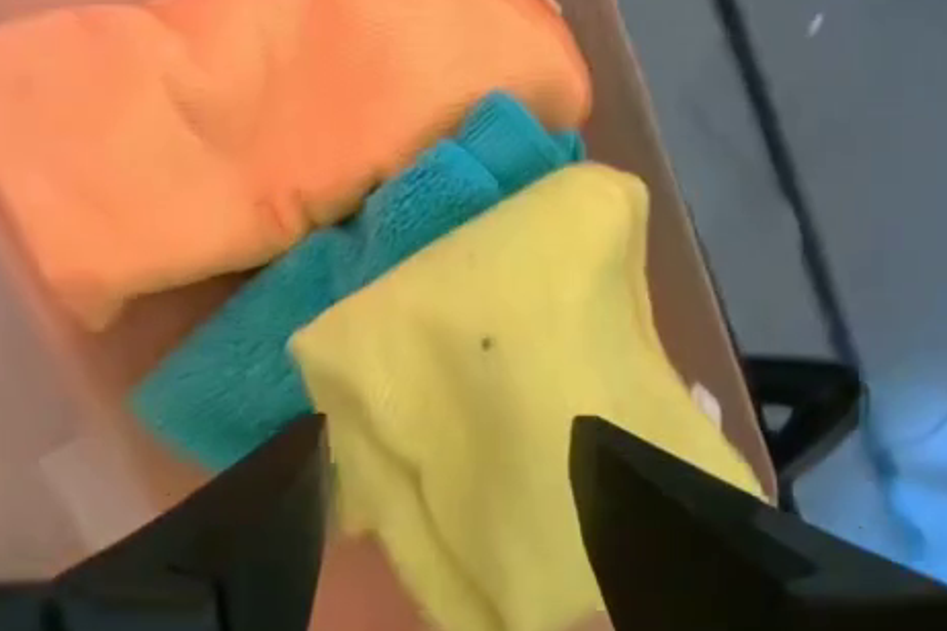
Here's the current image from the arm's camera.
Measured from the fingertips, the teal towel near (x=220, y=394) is 0.092 m away.
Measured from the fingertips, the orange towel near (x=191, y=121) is 0.120 m away.
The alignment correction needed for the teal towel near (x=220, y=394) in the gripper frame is 0.059 m left and 0.021 m down.
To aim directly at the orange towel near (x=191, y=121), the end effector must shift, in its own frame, up.
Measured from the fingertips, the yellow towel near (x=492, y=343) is 0.047 m away.
